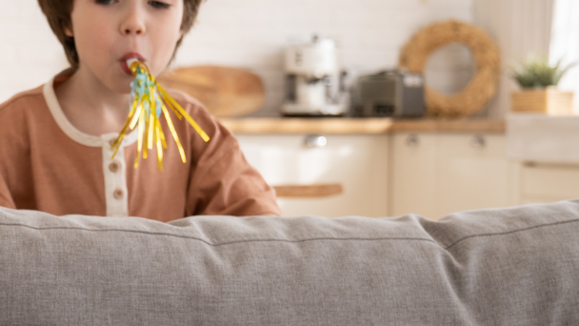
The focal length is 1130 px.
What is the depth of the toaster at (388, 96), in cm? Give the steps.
Endpoints: (352, 92), (424, 92)
Actual size ≈ 33.0 cm
Size in pixels = 424 − 352 = 72 px
Depth = focal length × actual size ÷ size in pixels = 1130 × 33.0 ÷ 72 = 517.9 cm
